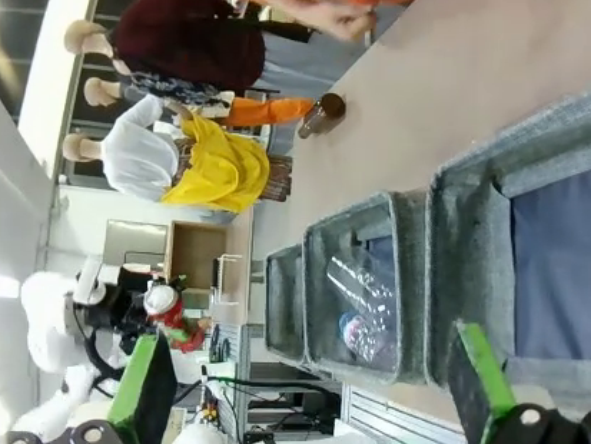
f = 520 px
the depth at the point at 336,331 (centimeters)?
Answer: 79.9 centimeters
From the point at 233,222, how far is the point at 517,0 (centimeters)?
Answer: 238.2 centimeters
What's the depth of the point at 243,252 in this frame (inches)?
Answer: 98.8 inches
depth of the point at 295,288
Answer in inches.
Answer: 44.4 inches
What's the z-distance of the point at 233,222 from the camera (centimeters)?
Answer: 279.7 centimeters
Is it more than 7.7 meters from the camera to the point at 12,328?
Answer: no
